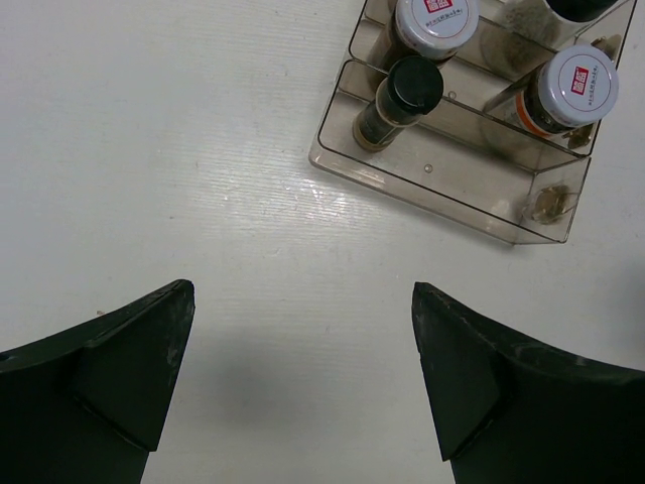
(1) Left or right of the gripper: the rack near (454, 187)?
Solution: Right
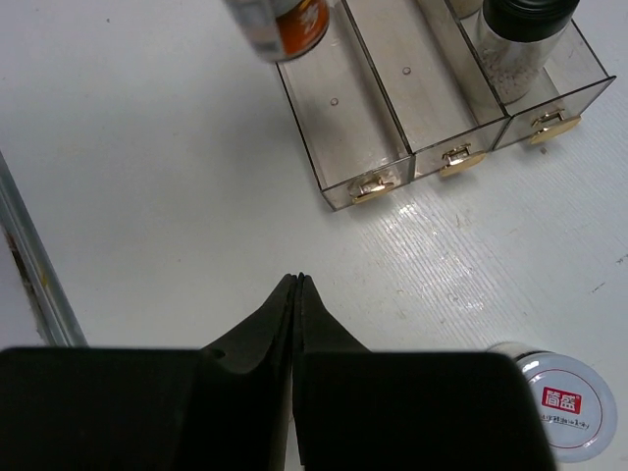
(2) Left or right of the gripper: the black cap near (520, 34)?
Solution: Right
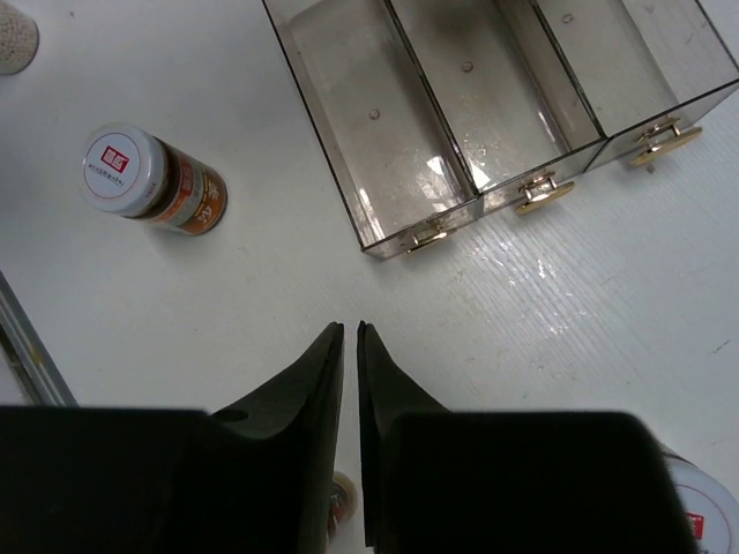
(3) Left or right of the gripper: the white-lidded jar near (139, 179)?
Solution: Left
